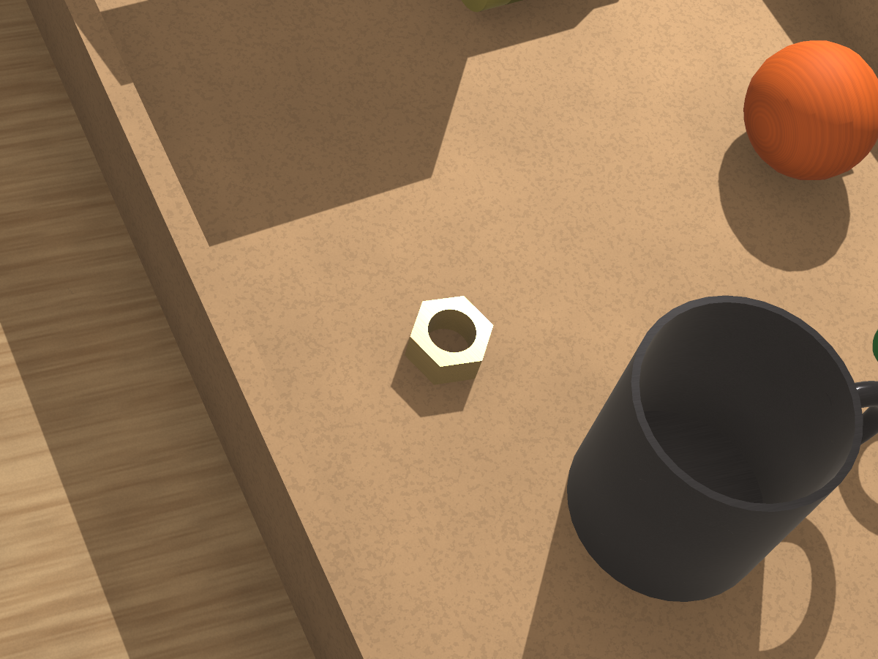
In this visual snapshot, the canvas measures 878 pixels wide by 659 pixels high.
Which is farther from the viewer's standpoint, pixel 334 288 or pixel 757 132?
pixel 757 132

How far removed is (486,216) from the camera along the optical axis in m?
0.656

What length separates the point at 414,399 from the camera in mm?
603

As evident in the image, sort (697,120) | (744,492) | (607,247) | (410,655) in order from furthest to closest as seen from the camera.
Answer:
(697,120) → (607,247) → (744,492) → (410,655)

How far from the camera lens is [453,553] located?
1.877 feet

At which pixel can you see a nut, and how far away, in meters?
[457,321], 0.616 meters

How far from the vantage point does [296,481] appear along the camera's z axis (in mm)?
499

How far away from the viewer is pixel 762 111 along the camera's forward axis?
0.662 metres

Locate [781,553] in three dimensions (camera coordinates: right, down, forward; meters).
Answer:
(0.144, 0.094, 0.596)

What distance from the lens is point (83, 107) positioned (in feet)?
2.054

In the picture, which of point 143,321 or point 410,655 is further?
point 143,321

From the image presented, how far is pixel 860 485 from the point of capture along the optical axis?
61.8 centimetres

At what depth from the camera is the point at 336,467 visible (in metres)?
0.582

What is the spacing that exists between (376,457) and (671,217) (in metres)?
0.193

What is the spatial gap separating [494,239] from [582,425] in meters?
0.098

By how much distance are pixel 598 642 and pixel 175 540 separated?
0.564 ft

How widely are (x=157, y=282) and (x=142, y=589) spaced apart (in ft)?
0.426

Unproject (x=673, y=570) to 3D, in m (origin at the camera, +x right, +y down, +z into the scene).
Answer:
(0.091, 0.093, 0.550)
